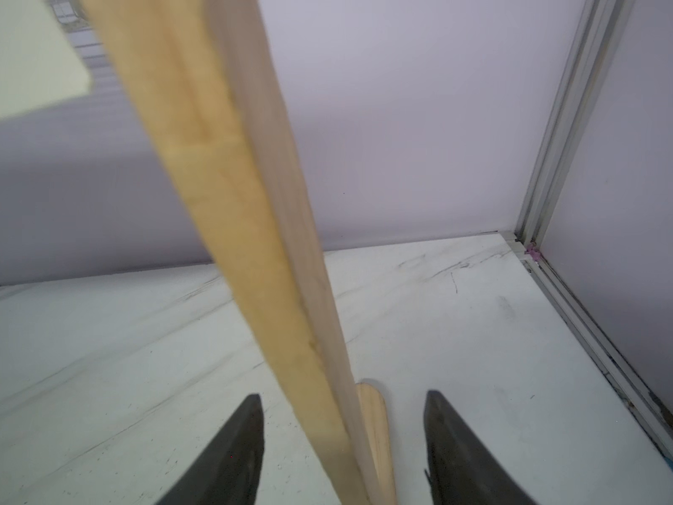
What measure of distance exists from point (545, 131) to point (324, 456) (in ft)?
1.58

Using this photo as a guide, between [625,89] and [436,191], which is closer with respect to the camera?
[625,89]

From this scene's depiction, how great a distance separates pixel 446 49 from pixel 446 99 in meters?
0.05

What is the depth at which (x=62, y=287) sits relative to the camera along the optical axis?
494 millimetres

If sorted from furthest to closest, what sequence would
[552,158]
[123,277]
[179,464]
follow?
[123,277], [552,158], [179,464]

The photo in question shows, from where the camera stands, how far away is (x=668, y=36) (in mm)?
249

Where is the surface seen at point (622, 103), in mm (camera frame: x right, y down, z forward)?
(306, -148, 295)

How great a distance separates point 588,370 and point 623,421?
45mm

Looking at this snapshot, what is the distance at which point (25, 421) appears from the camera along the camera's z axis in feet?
1.07

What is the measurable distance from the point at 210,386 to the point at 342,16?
418mm

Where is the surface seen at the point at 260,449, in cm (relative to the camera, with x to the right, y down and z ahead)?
(-2.5, 5.9, 9.3)

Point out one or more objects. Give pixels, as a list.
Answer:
- wooden post (246, 219)

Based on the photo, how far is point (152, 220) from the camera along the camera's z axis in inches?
18.67

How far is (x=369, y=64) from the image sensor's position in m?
0.34

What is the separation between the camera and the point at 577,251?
37.9cm

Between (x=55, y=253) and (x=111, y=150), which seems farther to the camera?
(x=55, y=253)

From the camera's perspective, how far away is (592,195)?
0.35m

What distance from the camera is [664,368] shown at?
280 mm
